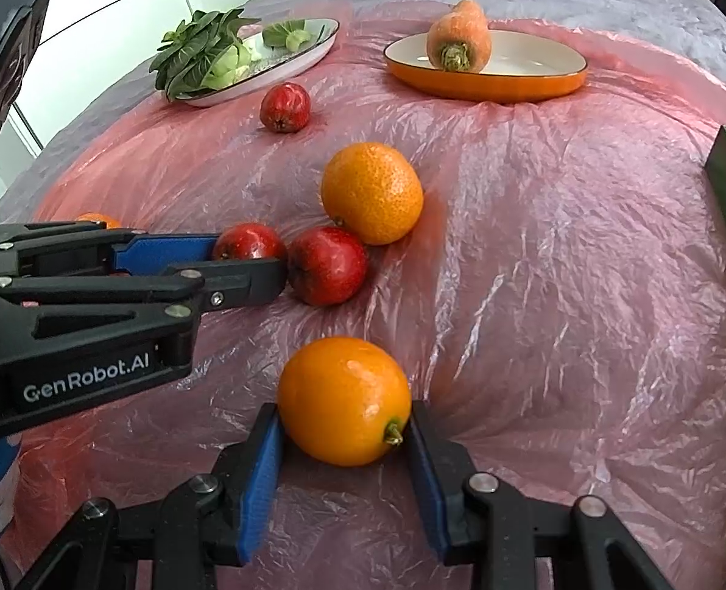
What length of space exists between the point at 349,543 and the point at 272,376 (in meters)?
0.063

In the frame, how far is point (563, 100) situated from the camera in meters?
0.205

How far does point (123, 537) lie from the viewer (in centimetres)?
5.4

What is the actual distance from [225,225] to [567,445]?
0.172 meters

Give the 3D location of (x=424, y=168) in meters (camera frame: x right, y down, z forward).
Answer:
(0.029, -0.059, 0.168)

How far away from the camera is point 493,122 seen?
0.184m

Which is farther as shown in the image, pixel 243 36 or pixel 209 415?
pixel 243 36

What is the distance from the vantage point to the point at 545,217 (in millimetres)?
136

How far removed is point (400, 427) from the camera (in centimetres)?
9.9

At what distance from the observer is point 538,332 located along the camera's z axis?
0.360ft

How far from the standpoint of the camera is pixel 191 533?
56mm

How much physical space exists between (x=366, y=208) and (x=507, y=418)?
90 millimetres

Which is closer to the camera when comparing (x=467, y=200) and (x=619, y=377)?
(x=619, y=377)

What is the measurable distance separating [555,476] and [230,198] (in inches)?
7.50

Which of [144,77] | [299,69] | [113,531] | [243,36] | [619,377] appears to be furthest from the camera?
[144,77]

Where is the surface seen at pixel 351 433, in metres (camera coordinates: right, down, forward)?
(-0.003, 0.036, 0.094)

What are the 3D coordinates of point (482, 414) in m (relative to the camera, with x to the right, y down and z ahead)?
(0.035, 0.034, 0.100)

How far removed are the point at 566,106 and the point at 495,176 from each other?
111mm

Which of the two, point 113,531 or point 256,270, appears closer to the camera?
point 113,531

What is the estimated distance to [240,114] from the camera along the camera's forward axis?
0.825 ft

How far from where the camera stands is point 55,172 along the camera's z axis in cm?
30.5

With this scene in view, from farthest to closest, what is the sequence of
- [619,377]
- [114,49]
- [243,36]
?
1. [114,49]
2. [243,36]
3. [619,377]

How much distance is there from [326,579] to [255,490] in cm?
3.4
